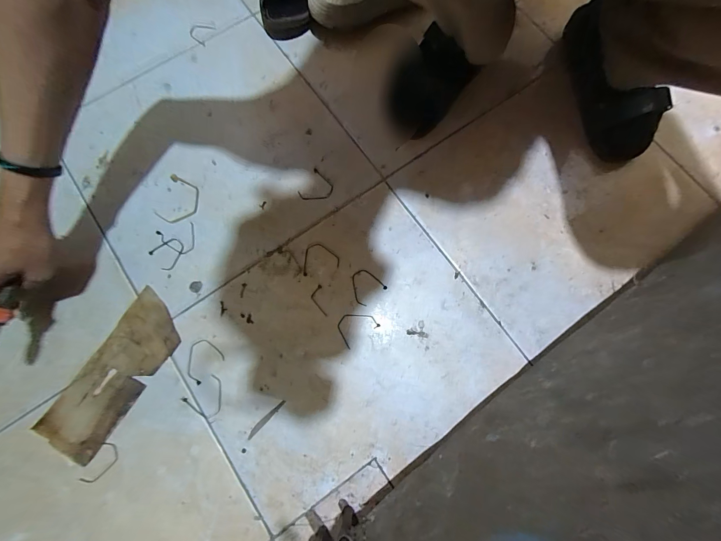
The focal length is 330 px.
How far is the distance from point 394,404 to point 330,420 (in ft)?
0.28

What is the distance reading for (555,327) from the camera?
1.541 ft

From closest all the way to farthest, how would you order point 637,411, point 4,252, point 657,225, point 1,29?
point 637,411 → point 1,29 → point 4,252 → point 657,225

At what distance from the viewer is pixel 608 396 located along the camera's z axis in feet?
0.89

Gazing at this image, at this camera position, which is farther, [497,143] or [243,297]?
[497,143]

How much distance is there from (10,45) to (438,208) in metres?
0.50

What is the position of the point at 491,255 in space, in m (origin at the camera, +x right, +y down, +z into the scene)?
(0.196, -0.022, 0.493)

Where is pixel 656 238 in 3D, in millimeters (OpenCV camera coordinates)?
(455, -49, 509)

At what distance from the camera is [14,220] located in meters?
0.36

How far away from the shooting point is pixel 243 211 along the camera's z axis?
1.657 ft

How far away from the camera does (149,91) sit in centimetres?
56.5

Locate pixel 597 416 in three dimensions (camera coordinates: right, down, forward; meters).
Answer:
(0.183, 0.113, 0.256)

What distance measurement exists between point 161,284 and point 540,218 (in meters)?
0.57

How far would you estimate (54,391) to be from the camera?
454 millimetres

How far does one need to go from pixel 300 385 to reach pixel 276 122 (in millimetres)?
414

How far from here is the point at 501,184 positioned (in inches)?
20.52

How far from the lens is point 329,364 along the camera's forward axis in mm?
451

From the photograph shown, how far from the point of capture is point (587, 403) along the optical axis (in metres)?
0.28

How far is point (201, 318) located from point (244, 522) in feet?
0.87

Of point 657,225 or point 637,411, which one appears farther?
point 657,225

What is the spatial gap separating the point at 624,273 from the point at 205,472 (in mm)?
642

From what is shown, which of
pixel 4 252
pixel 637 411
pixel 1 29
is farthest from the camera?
pixel 4 252
